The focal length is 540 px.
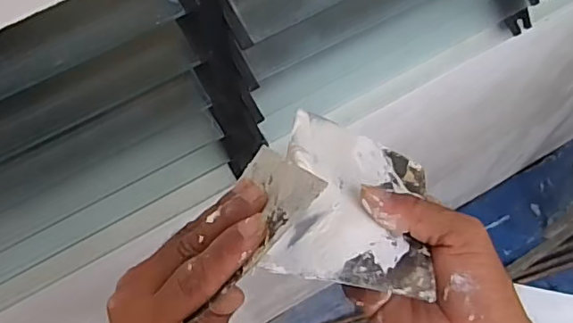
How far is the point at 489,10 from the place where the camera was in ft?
3.31

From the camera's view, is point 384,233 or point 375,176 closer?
point 384,233

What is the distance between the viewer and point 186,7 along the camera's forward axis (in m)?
0.52

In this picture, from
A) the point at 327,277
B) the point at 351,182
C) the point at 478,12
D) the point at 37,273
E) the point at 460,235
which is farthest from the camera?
the point at 478,12

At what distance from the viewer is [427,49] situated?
99.1cm

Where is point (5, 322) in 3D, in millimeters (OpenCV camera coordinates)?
(-714, 410, 1361)

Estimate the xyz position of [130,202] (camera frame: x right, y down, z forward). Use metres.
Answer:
(-0.267, 0.070, 0.919)

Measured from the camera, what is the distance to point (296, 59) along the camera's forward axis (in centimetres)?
76.0

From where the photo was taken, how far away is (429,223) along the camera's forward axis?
0.957 ft

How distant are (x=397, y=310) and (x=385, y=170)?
0.09 meters

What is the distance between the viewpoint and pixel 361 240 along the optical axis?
0.29m

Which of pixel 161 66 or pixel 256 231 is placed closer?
pixel 256 231

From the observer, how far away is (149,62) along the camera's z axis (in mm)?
751

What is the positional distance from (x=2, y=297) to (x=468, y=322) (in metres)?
0.87

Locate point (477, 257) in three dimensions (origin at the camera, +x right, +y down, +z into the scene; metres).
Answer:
(0.101, 0.051, 0.283)

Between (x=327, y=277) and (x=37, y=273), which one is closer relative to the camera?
(x=327, y=277)

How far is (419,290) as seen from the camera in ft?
0.90

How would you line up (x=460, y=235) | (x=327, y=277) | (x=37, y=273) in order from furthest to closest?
(x=37, y=273) > (x=460, y=235) > (x=327, y=277)

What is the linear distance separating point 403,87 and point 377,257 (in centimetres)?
82.4

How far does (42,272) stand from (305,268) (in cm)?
79.0

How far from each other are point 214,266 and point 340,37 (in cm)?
57.8

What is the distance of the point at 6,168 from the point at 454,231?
2.293 feet

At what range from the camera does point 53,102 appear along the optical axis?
0.74 m
